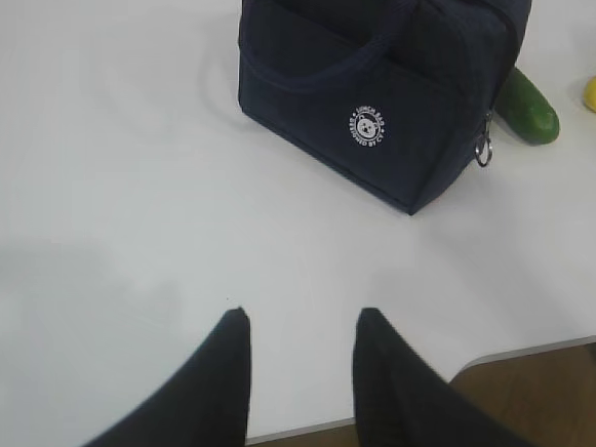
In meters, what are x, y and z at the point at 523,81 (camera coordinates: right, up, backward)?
(0.230, 0.145, -0.517)

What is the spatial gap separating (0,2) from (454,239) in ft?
2.00

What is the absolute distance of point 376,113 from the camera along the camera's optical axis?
396 mm

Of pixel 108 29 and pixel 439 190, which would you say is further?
pixel 108 29

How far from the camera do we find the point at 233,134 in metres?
0.50

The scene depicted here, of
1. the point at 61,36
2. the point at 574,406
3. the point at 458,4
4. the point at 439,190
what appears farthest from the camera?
the point at 574,406

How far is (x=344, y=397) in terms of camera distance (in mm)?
351

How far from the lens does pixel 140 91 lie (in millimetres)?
532

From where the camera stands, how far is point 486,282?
41.2 centimetres

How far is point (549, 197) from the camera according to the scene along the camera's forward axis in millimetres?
470

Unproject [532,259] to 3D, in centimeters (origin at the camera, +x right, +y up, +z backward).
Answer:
(19.6, -3.0, -42.7)

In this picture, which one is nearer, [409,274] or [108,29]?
[409,274]

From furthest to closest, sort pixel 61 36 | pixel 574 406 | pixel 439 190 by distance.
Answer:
pixel 574 406
pixel 61 36
pixel 439 190

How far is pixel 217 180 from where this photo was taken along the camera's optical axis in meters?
0.46

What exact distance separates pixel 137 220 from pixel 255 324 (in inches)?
5.58

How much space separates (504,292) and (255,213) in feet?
0.70

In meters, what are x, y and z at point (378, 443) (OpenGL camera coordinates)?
(0.015, -0.040, -0.094)

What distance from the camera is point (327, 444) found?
34.7 centimetres

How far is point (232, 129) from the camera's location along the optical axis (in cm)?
50.5

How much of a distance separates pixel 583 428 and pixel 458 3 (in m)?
1.01

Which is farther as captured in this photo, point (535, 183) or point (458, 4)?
point (535, 183)

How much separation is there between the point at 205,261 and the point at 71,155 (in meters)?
0.18

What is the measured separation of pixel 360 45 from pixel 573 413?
1.00 m
